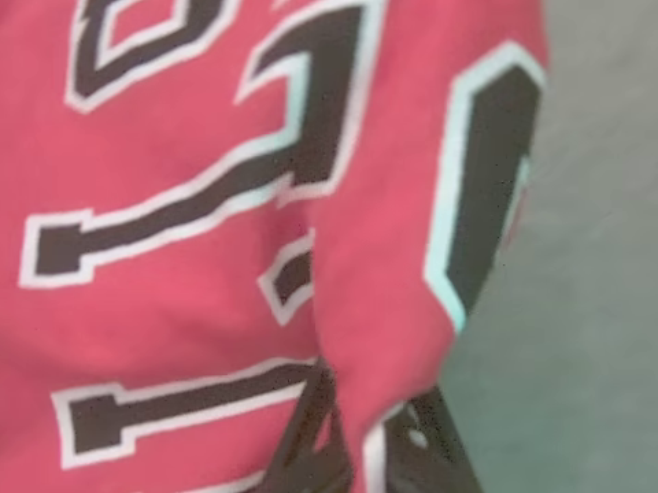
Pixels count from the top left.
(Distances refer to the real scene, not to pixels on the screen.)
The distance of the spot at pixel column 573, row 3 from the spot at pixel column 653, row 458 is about 13 centimeters.
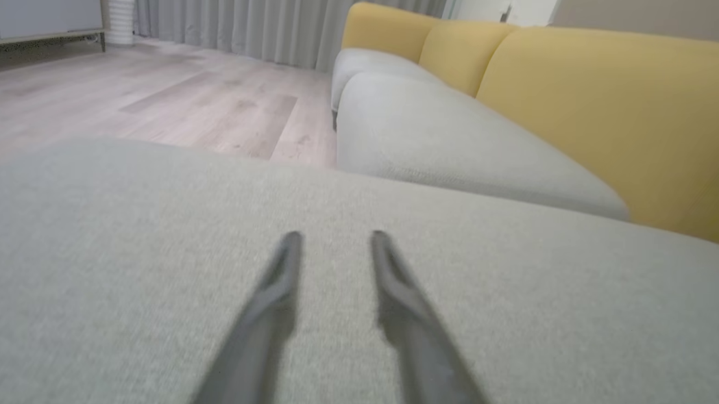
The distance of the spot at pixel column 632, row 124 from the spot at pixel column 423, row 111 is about 47 centimeters.
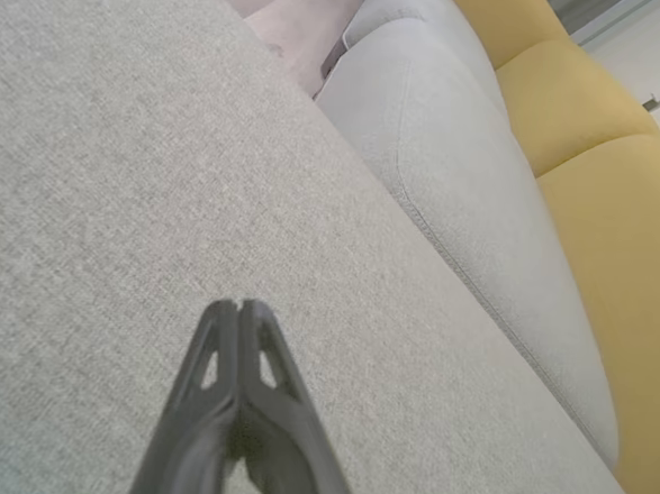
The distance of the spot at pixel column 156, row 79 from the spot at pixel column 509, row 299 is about 56 centimeters.
